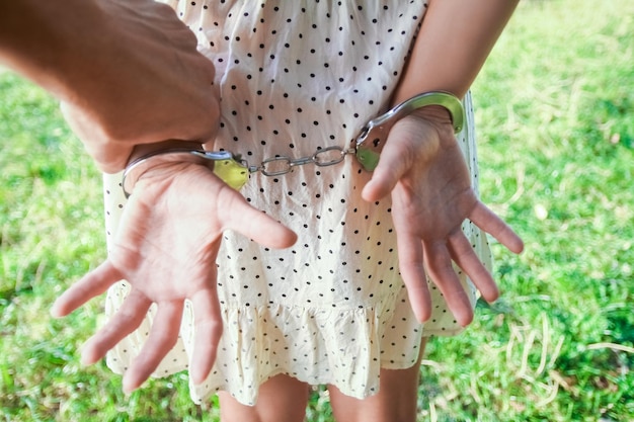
Operator: What's the real length of the silver metal chain, longest dimension?
Robot: I'd guess 0.075 metres.
